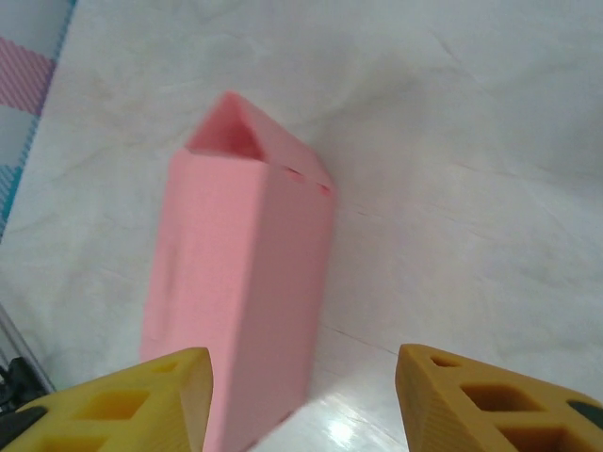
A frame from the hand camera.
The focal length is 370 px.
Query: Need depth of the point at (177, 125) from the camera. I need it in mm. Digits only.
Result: 358
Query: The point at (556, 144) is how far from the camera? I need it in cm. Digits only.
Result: 19.3
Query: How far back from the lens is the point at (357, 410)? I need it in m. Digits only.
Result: 0.234
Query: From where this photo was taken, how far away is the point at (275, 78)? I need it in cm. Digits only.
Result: 30.0
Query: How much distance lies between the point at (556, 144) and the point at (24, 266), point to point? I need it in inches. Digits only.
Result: 23.5
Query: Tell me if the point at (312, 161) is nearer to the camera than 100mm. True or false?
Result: False
